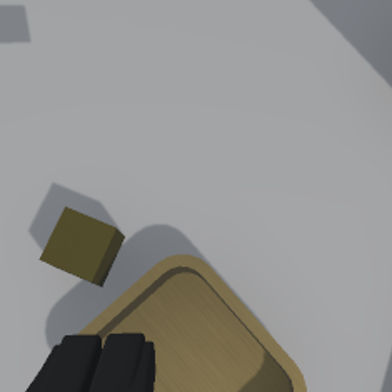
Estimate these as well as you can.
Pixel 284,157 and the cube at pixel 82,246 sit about 110 millimetres from each other.
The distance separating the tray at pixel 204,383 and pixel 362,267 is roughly 93 millimetres.
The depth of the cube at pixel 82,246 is 335 millimetres.
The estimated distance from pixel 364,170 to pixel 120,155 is 125 millimetres.
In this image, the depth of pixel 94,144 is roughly 373 millimetres.
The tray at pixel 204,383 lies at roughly 343 millimetres from the camera.
